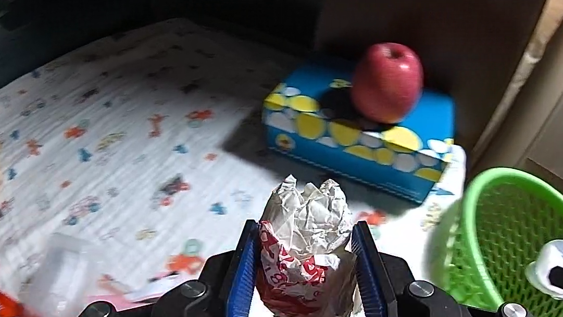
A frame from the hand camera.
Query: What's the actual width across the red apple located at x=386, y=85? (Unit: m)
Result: 0.078
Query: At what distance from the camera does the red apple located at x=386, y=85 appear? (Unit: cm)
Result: 31.5
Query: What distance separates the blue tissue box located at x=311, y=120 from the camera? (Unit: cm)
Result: 35.9
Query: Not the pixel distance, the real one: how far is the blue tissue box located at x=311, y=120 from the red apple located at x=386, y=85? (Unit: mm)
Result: 94
